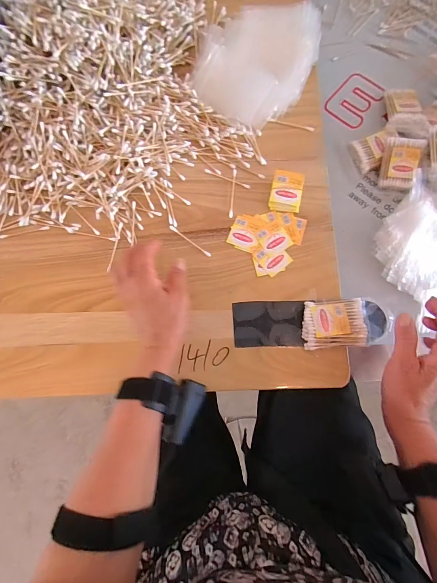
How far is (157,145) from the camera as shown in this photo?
16.50 inches

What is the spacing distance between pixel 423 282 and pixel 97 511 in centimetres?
47.7

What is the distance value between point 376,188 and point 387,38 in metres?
0.275

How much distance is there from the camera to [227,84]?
42.8cm

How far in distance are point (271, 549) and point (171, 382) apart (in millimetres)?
178

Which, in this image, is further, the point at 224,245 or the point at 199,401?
the point at 224,245

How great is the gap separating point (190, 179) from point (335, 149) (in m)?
0.255

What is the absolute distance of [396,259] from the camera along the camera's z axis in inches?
16.89

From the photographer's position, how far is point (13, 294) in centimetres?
40.3

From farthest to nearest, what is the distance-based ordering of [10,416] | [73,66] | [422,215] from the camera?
[10,416], [422,215], [73,66]

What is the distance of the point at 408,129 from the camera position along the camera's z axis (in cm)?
46.8

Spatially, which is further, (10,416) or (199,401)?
(10,416)

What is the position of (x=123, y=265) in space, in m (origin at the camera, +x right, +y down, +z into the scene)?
(-0.111, -0.030, 0.347)

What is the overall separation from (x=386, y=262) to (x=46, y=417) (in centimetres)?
97.8

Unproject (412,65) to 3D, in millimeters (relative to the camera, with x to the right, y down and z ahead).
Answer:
(326, -380, 499)

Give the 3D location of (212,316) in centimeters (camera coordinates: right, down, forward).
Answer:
(-0.8, 3.3, 39.8)

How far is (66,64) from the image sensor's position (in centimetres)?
38.1

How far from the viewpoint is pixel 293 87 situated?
424 mm

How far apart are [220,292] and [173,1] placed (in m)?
0.423

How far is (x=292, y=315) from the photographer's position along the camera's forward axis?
1.297ft

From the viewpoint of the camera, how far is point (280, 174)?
0.410 meters

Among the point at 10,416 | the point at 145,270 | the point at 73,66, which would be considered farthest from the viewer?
the point at 10,416

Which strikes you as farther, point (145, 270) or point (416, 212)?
point (416, 212)
